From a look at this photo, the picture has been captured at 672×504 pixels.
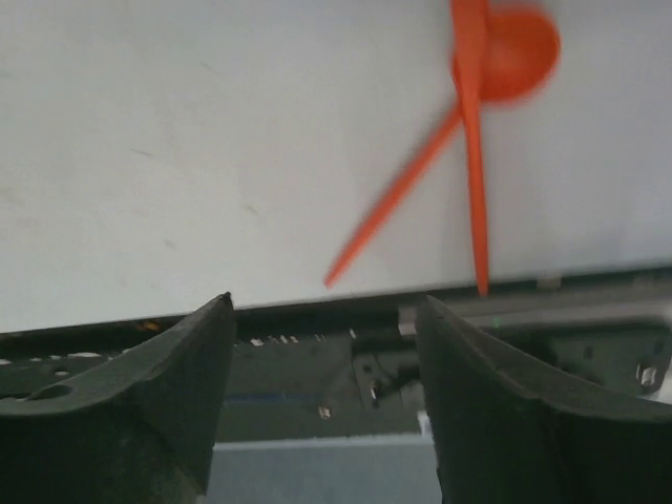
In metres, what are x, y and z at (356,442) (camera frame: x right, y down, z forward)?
(0.017, 0.160, 0.378)

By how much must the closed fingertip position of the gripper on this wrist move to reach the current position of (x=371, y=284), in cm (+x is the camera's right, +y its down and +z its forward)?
(2.5, 0.3, 13.1)

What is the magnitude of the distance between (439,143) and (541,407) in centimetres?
17.2

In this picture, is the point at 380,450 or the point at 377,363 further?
the point at 380,450

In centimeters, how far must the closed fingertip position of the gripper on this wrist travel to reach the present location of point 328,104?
10.9

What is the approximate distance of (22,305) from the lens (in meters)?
0.31

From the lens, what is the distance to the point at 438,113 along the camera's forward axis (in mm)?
215

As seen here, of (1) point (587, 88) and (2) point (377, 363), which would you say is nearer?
(1) point (587, 88)

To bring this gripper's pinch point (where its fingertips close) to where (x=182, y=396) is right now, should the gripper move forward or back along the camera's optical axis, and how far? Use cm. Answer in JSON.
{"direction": "back", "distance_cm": 5.4}

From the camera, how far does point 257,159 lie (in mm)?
235

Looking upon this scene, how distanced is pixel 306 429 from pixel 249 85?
27.5 cm

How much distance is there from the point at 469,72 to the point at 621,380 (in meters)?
0.24

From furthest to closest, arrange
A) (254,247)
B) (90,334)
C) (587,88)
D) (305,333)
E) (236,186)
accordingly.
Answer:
(90,334) → (305,333) → (254,247) → (236,186) → (587,88)

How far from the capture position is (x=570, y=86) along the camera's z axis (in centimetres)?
20.3

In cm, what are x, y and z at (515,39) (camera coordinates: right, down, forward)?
(7.0, -8.4, 17.8)

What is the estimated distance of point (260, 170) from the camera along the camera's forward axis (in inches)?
9.38

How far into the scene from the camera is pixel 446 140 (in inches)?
8.61

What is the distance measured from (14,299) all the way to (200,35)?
23.5 centimetres

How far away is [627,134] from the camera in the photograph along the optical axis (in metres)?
0.21

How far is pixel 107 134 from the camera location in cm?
23.1

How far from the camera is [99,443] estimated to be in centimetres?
6.1

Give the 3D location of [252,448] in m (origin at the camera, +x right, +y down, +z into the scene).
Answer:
(-0.073, 0.173, 0.394)

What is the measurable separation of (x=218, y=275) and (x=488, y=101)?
0.601 feet

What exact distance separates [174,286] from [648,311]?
0.963ft

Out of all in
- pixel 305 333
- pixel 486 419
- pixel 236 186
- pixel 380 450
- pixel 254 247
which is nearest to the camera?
pixel 486 419

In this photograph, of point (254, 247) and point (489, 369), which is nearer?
point (489, 369)

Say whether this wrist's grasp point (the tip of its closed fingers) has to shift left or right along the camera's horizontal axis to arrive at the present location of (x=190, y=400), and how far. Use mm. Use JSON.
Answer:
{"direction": "left", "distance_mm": 29}
